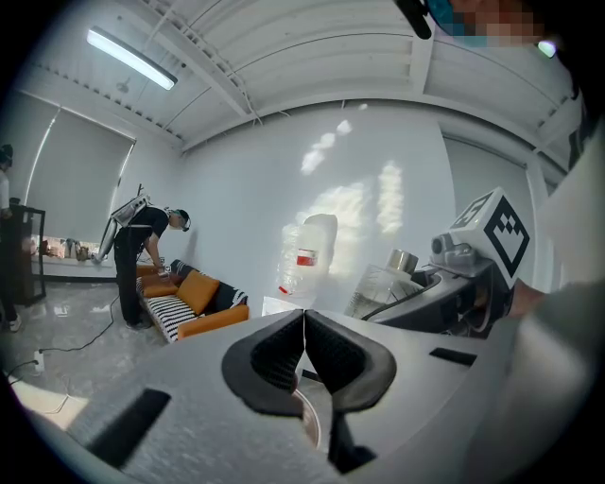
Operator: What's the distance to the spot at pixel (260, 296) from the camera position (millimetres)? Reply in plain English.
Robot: The spot at pixel (260, 296) is at a depth of 1259 mm.
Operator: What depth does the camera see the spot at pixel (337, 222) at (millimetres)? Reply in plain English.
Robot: The spot at pixel (337, 222) is at a depth of 1094 mm.
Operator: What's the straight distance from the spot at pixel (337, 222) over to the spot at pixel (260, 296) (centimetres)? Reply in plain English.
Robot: From the spot at pixel (337, 222) to the spot at pixel (260, 296) it is 96.1 cm.
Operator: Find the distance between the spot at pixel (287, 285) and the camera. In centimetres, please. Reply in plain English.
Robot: The spot at pixel (287, 285) sits 88.6 cm from the camera.
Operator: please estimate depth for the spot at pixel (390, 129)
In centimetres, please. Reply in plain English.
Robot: The distance from the camera to the spot at pixel (390, 129) is 99.6 cm.
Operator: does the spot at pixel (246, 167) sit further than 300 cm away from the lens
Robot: nope
